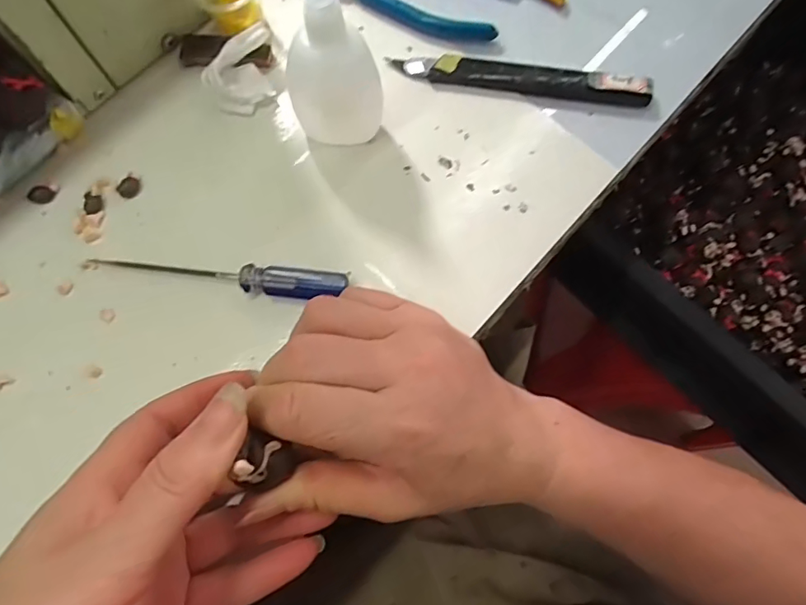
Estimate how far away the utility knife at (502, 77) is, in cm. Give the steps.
Opposite edges: (387, 62), (651, 94)
True size across the view ≈ 14.7 cm
Size in the image = √((651 − 387)² + (94 − 62)²) = 266 px
Focal length ≈ 500 px
Depth = focal length × true size ÷ size in the image = 500 × 14.7 ÷ 266 = 27.6 cm
